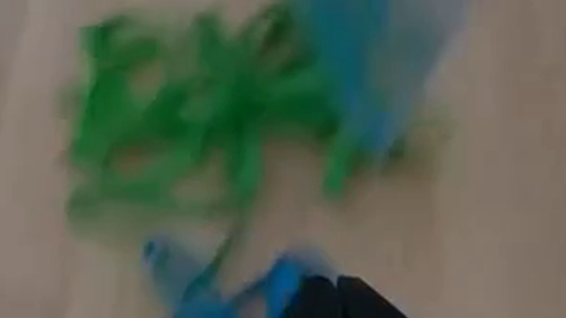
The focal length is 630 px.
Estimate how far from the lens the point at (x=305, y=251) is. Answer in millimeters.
About 211mm

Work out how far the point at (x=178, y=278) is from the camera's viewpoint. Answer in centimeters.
About 21.2cm

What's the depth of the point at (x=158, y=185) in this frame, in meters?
About 0.227m

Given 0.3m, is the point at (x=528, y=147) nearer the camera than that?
Yep

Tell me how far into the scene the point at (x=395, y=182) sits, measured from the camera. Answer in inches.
About 8.5in

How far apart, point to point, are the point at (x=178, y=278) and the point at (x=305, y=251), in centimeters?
About 4.5cm

